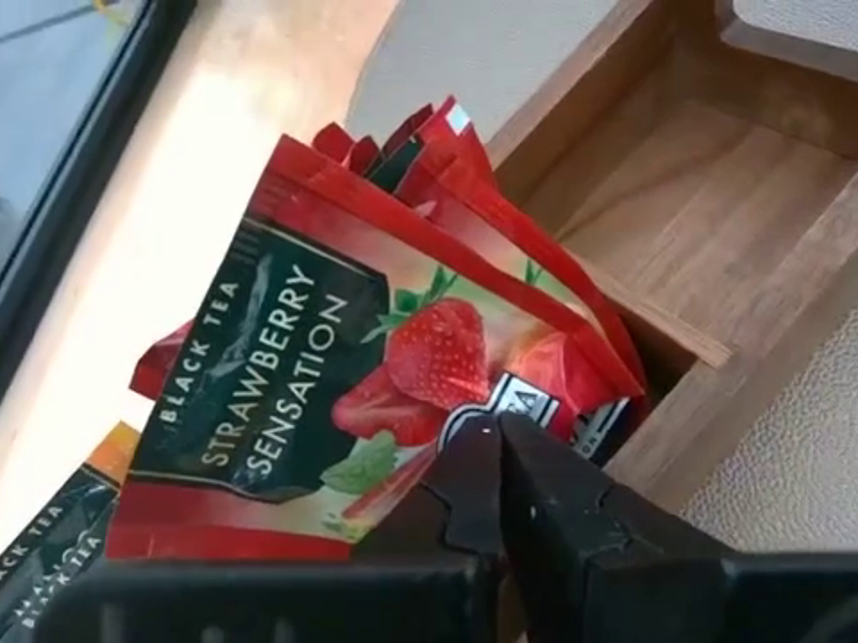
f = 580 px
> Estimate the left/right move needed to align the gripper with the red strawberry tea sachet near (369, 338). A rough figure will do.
Left 2 centimeters
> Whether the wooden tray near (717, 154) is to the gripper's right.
Yes
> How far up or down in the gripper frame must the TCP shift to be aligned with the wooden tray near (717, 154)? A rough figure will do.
Up 5 centimeters
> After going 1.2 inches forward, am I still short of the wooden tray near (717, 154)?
Yes
